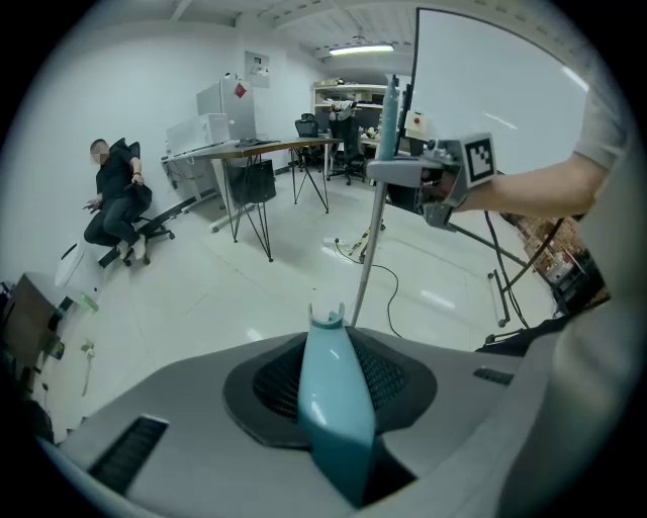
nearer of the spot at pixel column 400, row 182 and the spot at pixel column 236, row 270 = spot at pixel column 400, row 182
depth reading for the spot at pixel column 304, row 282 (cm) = 94.3
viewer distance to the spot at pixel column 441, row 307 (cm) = 83.4
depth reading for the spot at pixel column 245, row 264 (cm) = 102.0
